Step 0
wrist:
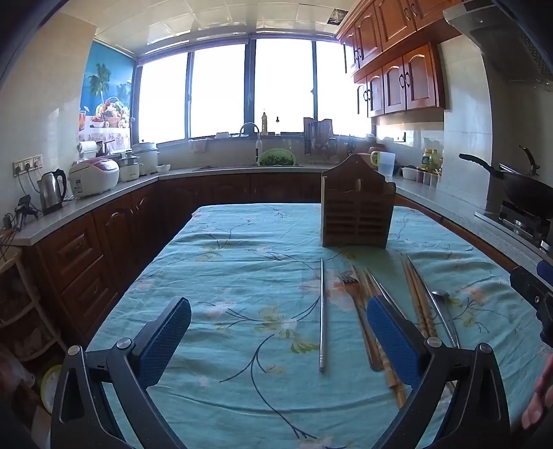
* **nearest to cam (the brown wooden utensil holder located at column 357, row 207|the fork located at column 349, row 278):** fork
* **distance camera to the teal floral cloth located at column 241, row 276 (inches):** 13.8
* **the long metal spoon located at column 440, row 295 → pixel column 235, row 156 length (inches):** 77.2
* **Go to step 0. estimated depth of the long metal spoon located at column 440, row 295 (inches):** 10.8
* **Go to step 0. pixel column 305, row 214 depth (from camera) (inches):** 25.8
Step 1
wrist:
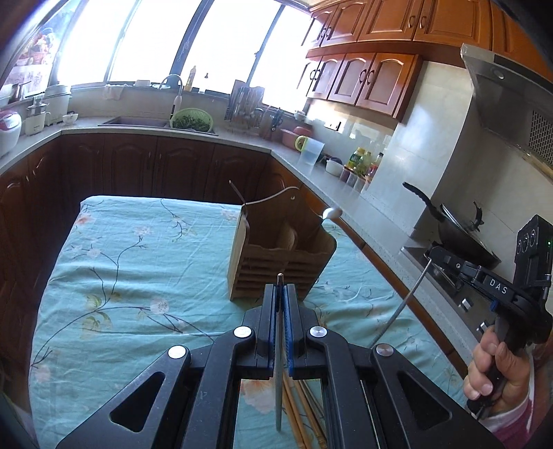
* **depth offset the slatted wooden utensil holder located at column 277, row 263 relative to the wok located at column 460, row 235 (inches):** -8.2
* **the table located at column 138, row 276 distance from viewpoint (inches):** 12.4
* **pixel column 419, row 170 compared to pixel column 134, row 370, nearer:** pixel column 134, row 370
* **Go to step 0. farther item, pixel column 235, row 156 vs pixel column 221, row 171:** pixel column 235, row 156
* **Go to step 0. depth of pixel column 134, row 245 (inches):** 45.7
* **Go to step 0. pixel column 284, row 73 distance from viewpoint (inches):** 69.0
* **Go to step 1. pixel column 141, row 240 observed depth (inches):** 15.2
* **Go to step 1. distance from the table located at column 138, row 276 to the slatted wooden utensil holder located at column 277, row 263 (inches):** 9.8
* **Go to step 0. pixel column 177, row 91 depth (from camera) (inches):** 63.7
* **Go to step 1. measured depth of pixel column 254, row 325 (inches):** 3.4
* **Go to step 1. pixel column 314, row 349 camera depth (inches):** 2.9
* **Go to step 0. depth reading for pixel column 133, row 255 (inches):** 45.1
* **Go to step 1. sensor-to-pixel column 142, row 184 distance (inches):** 45.3
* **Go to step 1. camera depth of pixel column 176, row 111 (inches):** 51.0
